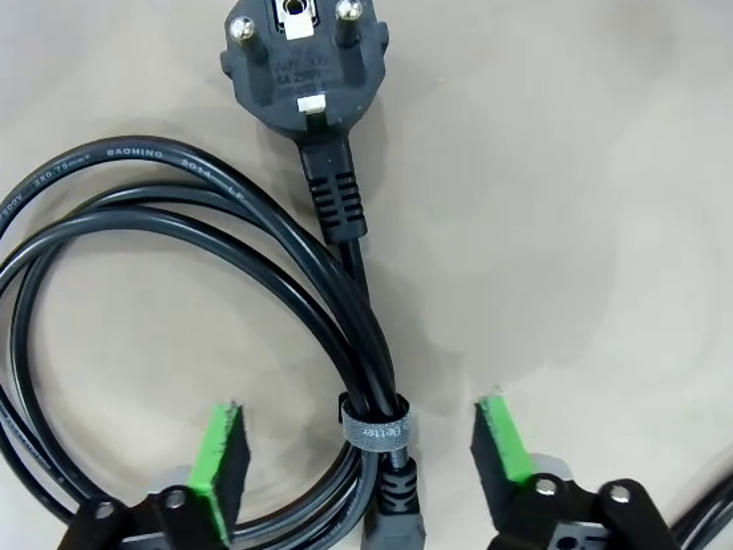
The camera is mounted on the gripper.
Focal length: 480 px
How far would I have to move to get from pixel (618,20) to pixel (519,322) in a straight line?
1) 27 mm
2) 53 mm
3) 105 mm
Answer:
3
Is pixel (162,5) less than 230 mm away from where the picture was taken?
1) No
2) Yes
Answer:
2
In this picture, how far from the camera is pixel (618,20)?
1) 219 mm
2) 125 mm
Answer:
2
Report the depth value at pixel (152,392).
1) 83 mm
2) 47 mm
3) 147 mm
Answer:
3
From this vantage point, how far off is pixel (697,29)?
1) 18 mm
2) 34 mm
3) 66 mm
4) 127 mm
Answer:
4
So is pixel (19,368) further from the camera than 60 mm, would you say?
1) No
2) Yes
Answer:
2
